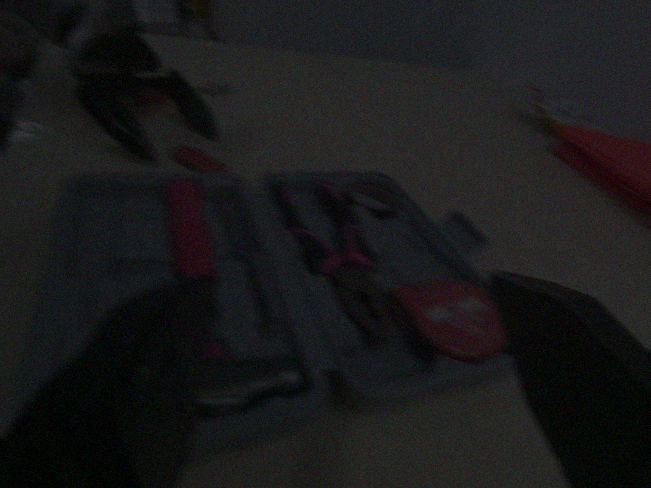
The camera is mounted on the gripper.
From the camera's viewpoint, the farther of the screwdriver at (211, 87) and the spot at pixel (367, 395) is the screwdriver at (211, 87).
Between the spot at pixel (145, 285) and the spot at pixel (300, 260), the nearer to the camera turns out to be the spot at pixel (145, 285).
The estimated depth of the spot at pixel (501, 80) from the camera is 0.774 metres.
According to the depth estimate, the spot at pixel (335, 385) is 0.196 metres from the camera.
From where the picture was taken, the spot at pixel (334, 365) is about 0.193 metres away.
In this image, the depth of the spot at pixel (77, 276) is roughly 0.207 metres.
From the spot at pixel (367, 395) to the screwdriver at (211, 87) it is 0.398 metres.
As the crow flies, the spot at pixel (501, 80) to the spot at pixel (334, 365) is 0.771 metres.
